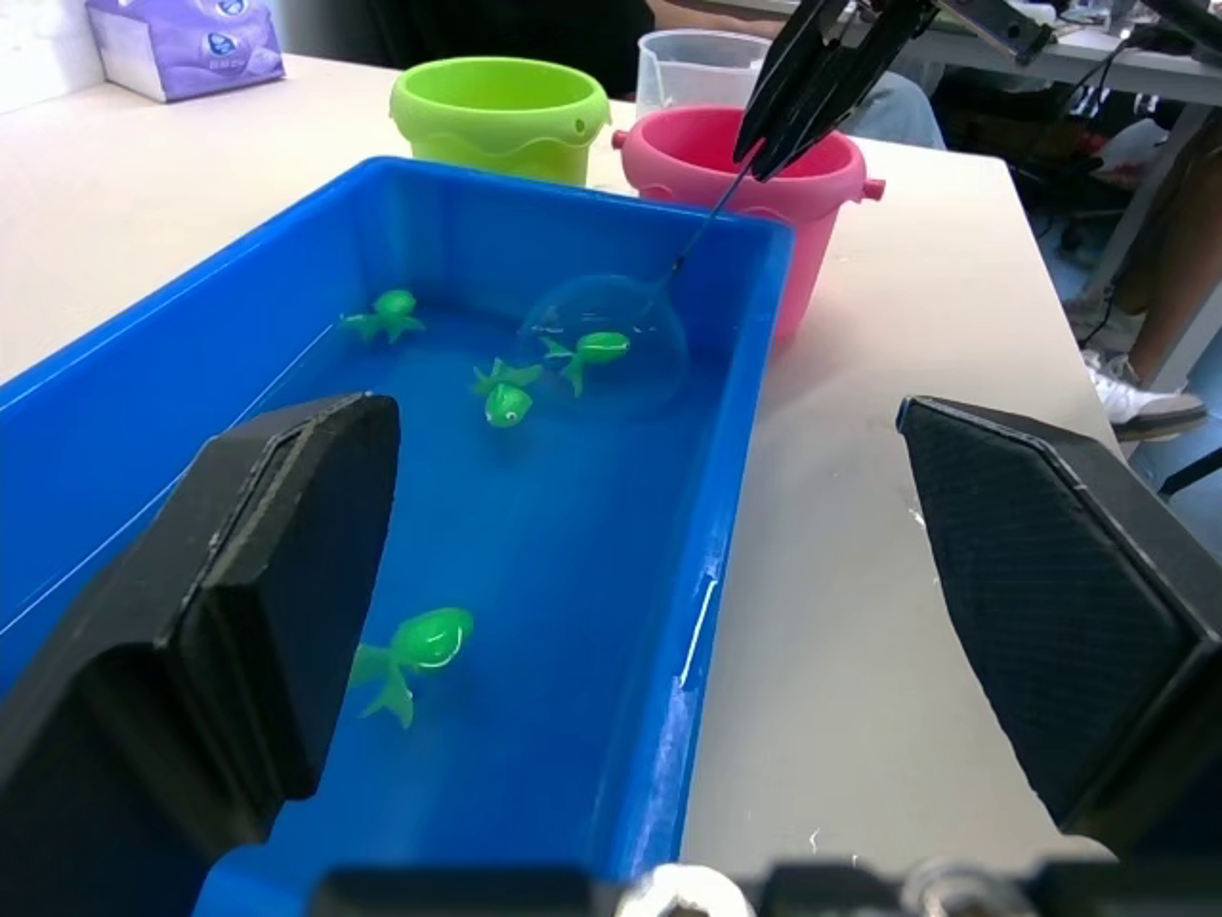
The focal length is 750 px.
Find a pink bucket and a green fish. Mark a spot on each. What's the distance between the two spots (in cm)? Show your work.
Pink bucket: pixel (694, 138), depth ≈ 38.2 cm
Green fish: pixel (430, 639), depth ≈ 20.3 cm
Gap across the image ≈ 23.0 cm
Depth gap = 38.2 − 20.3 = 17.9 cm
Distance = √(gap across the image² + depth gap²) = √(23.0² + 17.9²) = 29.1 cm
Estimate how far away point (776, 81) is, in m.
0.277
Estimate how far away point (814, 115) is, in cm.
27.5
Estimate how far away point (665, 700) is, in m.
0.143
